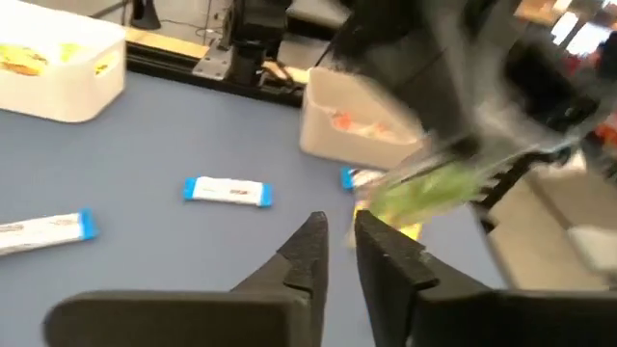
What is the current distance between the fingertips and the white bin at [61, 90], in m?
~0.392m
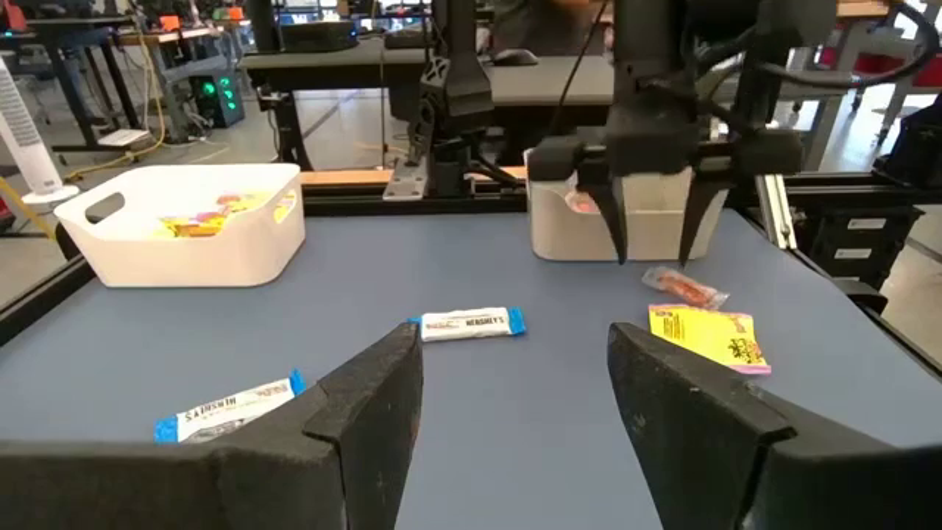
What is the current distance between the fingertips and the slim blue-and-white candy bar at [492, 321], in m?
~0.280m
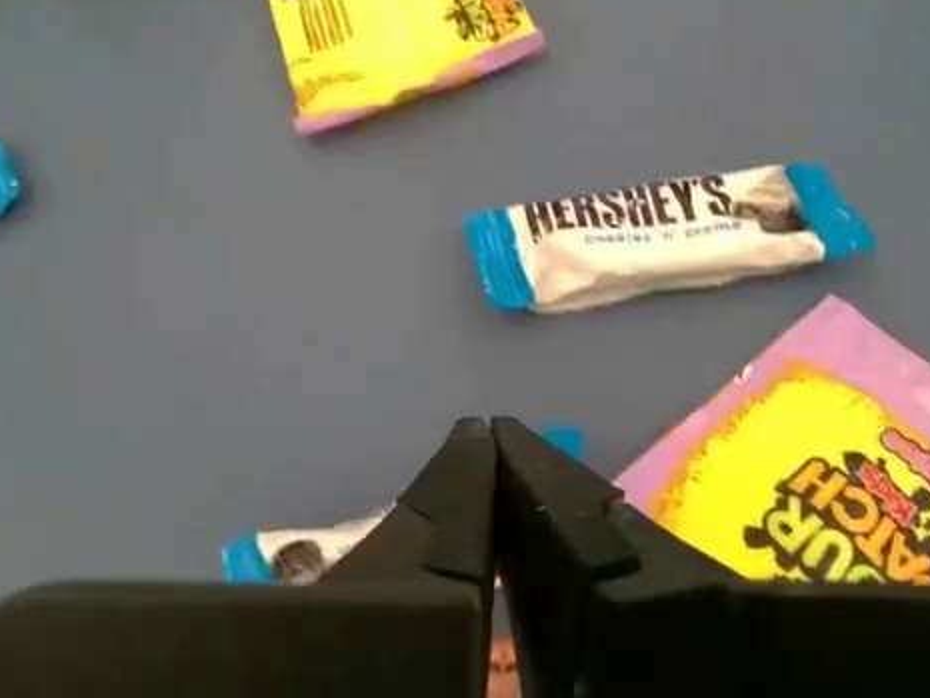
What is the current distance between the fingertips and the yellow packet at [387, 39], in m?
~0.146m
